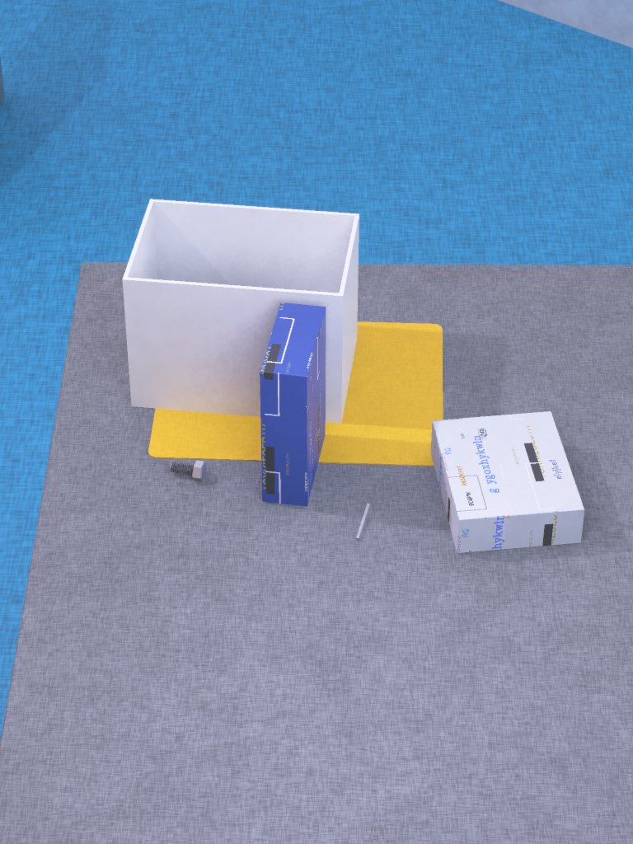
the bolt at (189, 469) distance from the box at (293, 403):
0.22 m
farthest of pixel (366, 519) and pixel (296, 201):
pixel (296, 201)
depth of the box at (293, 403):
2.62 m
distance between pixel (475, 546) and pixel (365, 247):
2.20 m
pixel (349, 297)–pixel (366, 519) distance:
0.32 m
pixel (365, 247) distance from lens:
4.78 m
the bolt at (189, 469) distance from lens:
2.76 m
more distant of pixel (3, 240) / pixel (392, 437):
pixel (3, 240)
